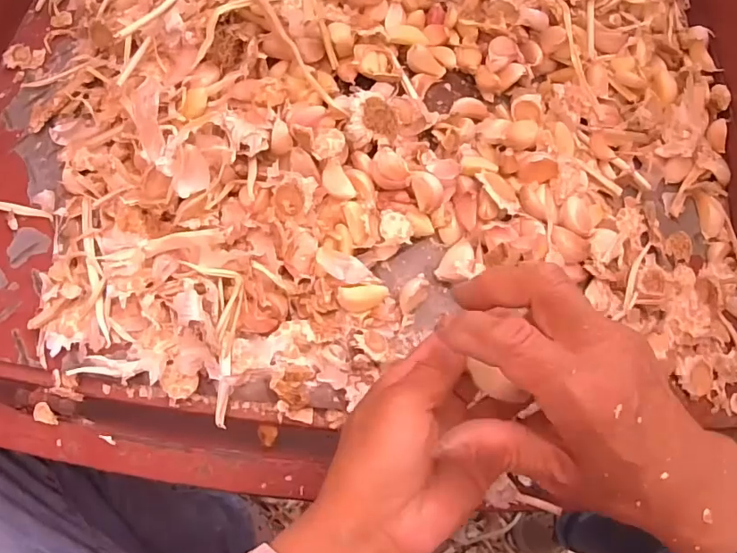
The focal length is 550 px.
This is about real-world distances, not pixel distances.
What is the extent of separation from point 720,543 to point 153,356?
29.9cm

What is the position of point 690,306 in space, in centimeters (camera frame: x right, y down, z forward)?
(22.0, 1.9, 32.7)

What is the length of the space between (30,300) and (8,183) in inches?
3.78

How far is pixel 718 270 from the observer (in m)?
0.340

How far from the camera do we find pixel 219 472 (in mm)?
289

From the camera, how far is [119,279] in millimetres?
291

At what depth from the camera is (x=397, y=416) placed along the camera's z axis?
0.219m

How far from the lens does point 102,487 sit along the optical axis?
411 millimetres

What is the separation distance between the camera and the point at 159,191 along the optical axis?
0.297 metres

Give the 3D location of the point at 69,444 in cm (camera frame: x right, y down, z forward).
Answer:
(-17.5, 9.8, 27.8)

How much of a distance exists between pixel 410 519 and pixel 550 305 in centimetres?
10.2

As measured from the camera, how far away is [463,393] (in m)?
0.264

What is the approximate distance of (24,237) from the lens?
12.35 inches

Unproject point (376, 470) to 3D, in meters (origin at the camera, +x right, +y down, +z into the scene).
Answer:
(0.004, 0.077, 0.208)

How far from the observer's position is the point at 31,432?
10.79 inches
